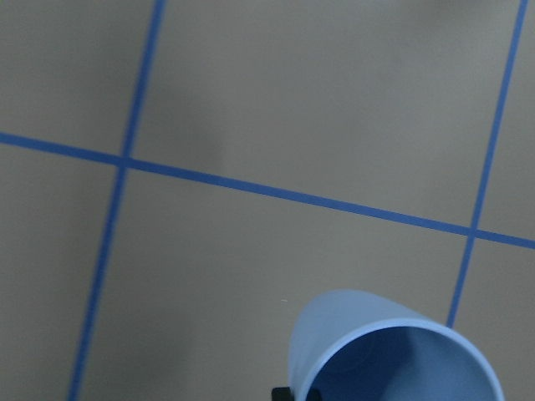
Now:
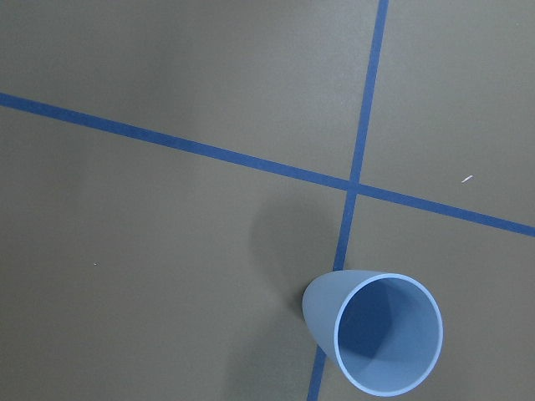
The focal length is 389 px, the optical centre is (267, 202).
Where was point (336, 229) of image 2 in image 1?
[458, 266]
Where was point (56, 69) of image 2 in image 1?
[255, 154]
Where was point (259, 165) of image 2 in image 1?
[403, 220]
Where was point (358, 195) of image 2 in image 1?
[475, 239]
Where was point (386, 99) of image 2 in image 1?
[503, 159]
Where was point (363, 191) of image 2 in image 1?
[480, 235]
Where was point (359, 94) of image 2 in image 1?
[482, 157]
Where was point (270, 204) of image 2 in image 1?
[410, 250]
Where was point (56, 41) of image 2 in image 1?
[254, 131]
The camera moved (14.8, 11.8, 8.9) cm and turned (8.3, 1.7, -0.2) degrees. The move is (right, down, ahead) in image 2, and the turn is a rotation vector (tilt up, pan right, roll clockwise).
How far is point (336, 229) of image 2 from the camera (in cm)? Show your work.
Same point in image 1: (458, 266)
Lens distortion: small
Corrected for the turn = (458, 266) rotated by (-8.3, -1.7, 0.2) degrees = (450, 325)
Disparity in x = 450 − 336 = 114 px
Pixels from centre = 450 − 267 = 183 px
Depth = (focal length × move right − pixels from centre × move ahead) / disparity = (389 × 14.8 − 183 × 8.9) / 114 = (5757.2 − 1628.7) / 114 = 4128.5 / 114 = 36.2 cm
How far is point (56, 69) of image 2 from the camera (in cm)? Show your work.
Same point in image 1: (255, 154)
Lens distortion: small
Corrected for the turn = (255, 154) rotated by (-8.3, -1.7, 0.2) degrees = (244, 211)
Disparity in x = 244 − 56 = 188 px
Pixels from centre = 244 − 267 = -23 px
Depth = (focal length × move right − pixels from centre × move ahead) / disparity = (389 × 14.8 − (-23) × 8.9) / 188 = (5757.2 − (-204.7)) / 188 = 5961.9 / 188 = 31.7 cm
